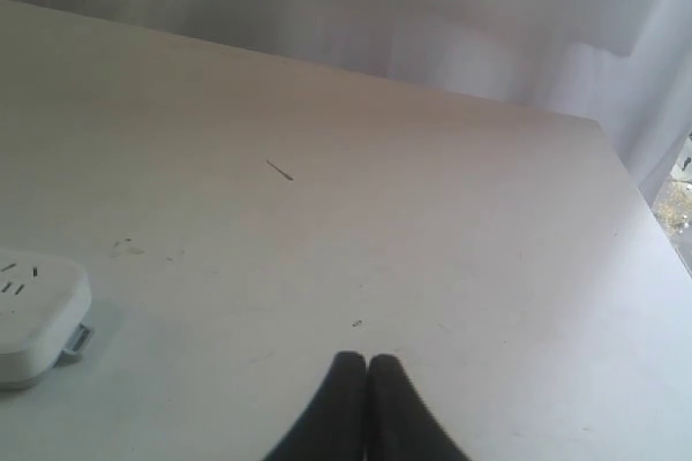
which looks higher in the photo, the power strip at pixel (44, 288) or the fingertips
The power strip at pixel (44, 288)
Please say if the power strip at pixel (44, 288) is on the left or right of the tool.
Left
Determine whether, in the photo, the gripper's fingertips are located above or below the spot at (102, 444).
Above
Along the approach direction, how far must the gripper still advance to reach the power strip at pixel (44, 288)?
~153 millimetres
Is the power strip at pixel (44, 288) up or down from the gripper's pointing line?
Down
